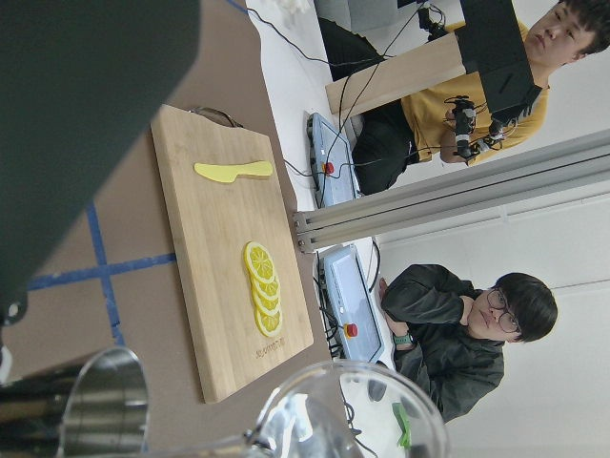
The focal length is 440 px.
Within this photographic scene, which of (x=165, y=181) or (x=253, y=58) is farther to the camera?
(x=253, y=58)

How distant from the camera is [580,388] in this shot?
90.57 inches

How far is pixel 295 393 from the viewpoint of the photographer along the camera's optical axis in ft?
0.70

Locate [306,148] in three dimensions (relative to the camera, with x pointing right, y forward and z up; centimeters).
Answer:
(0.1, 111.8, 20.1)

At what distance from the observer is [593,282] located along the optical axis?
2.23 metres

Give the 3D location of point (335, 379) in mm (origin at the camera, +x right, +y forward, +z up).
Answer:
(18, 262, -90)

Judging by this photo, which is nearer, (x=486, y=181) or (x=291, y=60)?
(x=486, y=181)

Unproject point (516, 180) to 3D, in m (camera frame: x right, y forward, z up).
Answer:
(0.277, 0.581, 0.061)

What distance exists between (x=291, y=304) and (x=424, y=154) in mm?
1274

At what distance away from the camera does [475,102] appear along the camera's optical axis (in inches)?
60.63

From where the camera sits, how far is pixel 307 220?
2.340 feet

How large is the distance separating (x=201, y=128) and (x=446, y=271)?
3.704 ft

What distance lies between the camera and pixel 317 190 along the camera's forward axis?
1099 millimetres

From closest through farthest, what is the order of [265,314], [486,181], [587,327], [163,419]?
[163,419]
[265,314]
[486,181]
[587,327]

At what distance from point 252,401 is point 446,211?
1.192ft

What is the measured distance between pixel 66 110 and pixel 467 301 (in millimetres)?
1350

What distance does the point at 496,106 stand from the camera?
1.16 meters

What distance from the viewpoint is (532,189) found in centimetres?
57.5

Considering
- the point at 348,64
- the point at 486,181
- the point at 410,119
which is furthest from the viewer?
the point at 410,119

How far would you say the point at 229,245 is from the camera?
535 mm

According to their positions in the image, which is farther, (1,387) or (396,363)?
(396,363)

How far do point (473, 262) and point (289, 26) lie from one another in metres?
1.76

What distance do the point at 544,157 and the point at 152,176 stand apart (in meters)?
0.48
